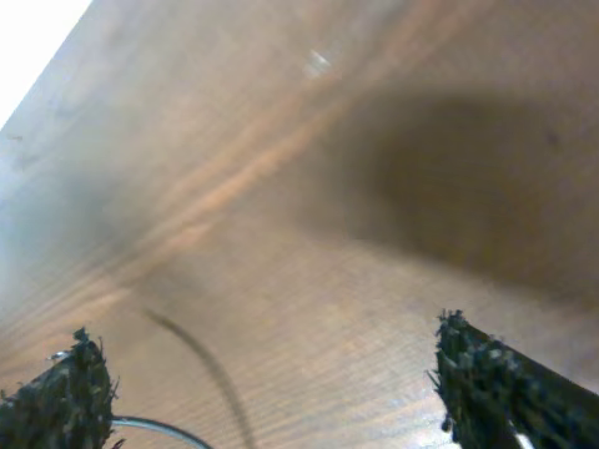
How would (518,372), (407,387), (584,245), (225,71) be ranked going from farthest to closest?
(225,71)
(407,387)
(584,245)
(518,372)

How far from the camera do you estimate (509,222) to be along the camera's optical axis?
0.606 feet

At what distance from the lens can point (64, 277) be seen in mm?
361

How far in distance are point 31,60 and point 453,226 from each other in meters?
0.523

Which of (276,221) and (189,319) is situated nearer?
(276,221)

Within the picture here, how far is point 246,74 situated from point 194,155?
0.070 metres

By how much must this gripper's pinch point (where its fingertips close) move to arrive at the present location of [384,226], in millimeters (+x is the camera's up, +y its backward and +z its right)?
(33, -118, 53)

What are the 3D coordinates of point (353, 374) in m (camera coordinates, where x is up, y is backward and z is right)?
(-0.076, -0.207, 0.027)

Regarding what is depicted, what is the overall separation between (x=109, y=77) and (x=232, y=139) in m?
0.193

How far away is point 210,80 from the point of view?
301 millimetres

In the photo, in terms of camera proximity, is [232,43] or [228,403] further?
[232,43]

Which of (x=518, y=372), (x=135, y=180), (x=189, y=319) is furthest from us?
(x=135, y=180)

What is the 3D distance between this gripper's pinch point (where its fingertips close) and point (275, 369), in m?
0.145

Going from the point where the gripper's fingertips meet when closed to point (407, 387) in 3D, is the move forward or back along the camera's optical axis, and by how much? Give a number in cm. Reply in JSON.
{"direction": "forward", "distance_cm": 9.9}

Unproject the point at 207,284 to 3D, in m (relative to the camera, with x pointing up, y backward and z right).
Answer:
(-0.041, -0.267, -0.062)

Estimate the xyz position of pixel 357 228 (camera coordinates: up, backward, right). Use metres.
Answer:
(-0.002, -0.220, 0.030)

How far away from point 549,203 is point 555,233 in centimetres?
1.3

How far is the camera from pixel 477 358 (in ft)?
0.276

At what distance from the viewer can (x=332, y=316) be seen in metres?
0.219

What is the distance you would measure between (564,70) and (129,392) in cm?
32.4

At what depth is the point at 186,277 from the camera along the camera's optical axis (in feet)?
0.914

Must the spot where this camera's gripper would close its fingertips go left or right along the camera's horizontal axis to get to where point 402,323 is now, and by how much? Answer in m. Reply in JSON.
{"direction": "right", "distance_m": 0.059}

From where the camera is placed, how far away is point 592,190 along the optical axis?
172mm

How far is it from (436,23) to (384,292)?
0.466ft

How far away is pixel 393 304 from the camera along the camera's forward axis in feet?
0.668

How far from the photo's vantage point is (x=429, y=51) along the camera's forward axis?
0.708ft

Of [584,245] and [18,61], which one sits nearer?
[584,245]
